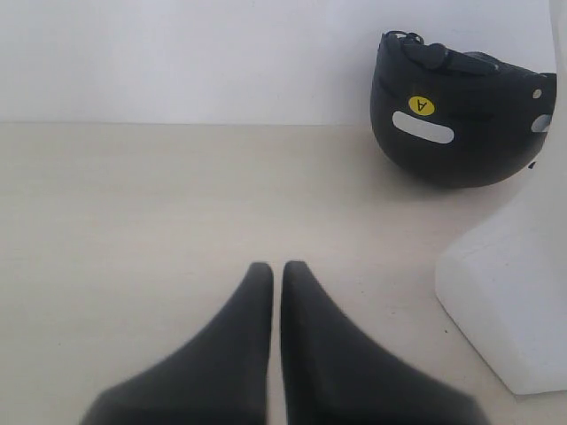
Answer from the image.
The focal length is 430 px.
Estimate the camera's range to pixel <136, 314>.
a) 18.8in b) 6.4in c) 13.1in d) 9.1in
c)

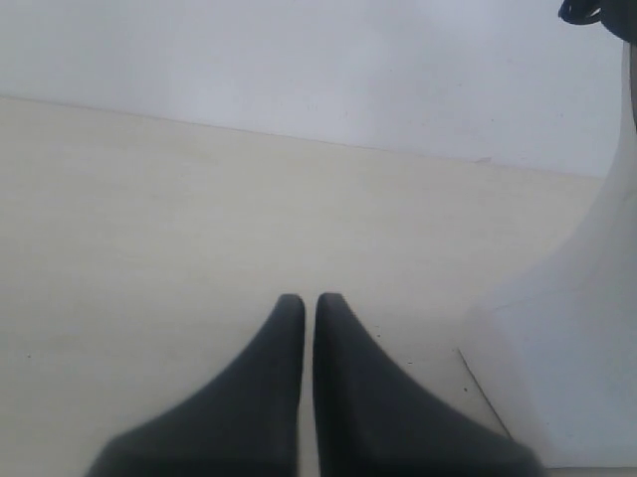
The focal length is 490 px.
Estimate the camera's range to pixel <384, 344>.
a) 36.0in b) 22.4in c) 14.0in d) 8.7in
c)

